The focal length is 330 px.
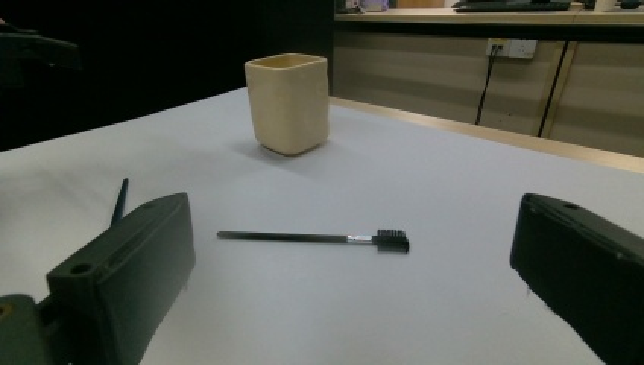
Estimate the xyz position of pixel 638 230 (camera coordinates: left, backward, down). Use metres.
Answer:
(-0.259, -0.268, 0.040)

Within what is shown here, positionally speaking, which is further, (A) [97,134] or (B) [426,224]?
(A) [97,134]

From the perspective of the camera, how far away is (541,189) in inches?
12.96

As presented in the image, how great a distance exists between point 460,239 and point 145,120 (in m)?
0.549

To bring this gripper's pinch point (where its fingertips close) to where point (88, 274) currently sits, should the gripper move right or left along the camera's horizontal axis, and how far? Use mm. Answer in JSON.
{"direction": "left", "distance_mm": 47}

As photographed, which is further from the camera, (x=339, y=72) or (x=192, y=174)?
(x=339, y=72)

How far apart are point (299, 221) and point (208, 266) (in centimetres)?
8.8

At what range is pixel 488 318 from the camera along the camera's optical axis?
8.07 inches

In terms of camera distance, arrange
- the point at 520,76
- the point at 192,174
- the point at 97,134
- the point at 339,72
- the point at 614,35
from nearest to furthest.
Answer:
the point at 192,174 < the point at 97,134 < the point at 614,35 < the point at 520,76 < the point at 339,72

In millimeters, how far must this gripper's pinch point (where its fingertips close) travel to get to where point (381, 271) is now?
150

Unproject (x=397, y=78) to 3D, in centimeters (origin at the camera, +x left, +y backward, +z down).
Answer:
(-37.2, -162.2, -50.8)

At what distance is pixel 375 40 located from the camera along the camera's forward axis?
5.266 ft

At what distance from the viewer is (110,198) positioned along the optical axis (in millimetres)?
355

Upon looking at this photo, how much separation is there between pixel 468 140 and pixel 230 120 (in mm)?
372

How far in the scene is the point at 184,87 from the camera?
36.30 inches

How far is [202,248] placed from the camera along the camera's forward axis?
0.908 ft

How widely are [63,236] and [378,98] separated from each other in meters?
1.605

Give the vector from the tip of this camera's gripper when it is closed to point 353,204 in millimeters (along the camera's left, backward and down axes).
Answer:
(-22, -211, 16)

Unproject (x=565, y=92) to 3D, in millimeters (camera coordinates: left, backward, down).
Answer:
(-926, -1240, -340)

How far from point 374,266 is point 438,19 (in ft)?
3.691

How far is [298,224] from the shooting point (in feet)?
0.986

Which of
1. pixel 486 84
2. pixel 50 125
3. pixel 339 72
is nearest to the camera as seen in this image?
pixel 50 125

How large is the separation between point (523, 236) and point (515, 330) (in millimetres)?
154

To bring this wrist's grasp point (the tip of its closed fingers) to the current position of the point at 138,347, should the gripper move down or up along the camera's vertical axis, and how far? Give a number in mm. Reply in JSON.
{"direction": "down", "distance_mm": 26}

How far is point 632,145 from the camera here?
1188mm

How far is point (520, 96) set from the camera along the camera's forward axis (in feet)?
4.367

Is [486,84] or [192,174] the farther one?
[486,84]
